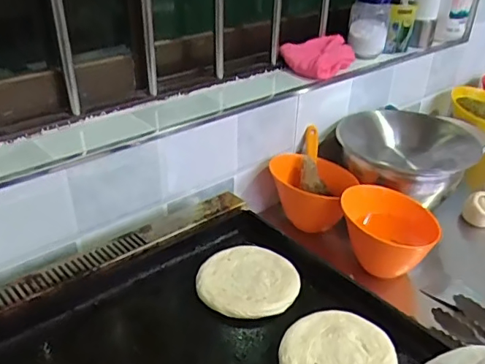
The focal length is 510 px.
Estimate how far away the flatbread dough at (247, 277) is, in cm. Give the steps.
Opposite edges: (195, 281), (301, 281)
Real span ≈ 13.6 cm
Span in pixels = 301 − 195 = 106 px
Distance from the camera = focal length × real span / span in pixels = 510 × 13.6 / 106 = 65.4 cm
